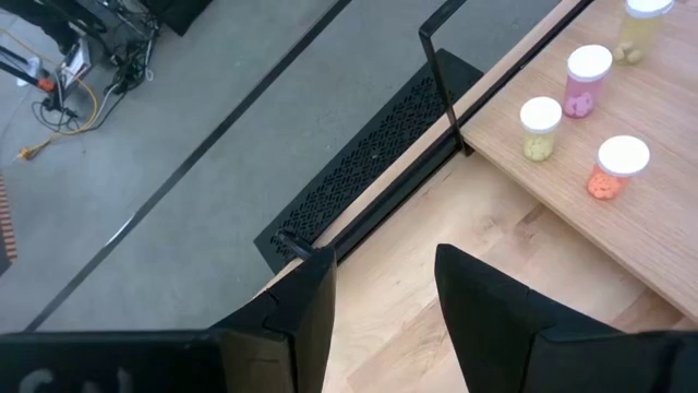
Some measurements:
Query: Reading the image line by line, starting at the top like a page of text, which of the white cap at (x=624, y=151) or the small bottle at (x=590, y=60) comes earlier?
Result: The small bottle.
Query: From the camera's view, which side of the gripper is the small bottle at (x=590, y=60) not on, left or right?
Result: Left.
